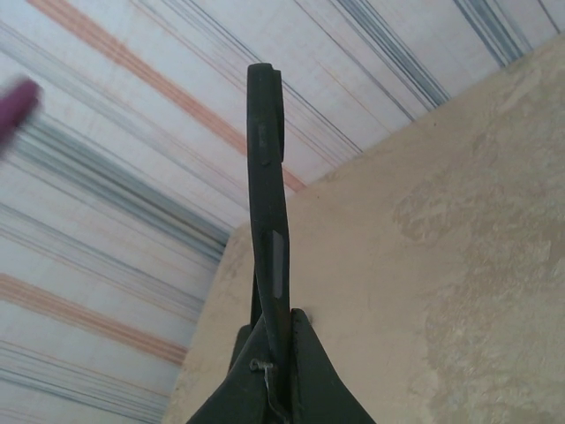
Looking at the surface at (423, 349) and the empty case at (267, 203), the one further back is the surface at (423, 349).
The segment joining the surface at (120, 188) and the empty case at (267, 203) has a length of 0.71 meters.
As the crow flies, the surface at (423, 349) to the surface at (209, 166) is 0.47 meters.
